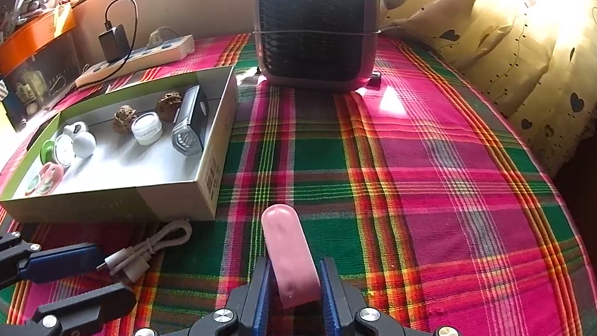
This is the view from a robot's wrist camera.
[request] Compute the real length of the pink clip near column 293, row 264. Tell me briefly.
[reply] That's around 4.7 centimeters.
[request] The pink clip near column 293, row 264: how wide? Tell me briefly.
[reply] I'd estimate 1.7 centimeters.
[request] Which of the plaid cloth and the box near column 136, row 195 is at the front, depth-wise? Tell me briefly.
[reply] The box is in front.
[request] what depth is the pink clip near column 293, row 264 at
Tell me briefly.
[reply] Approximately 10.7 centimeters.
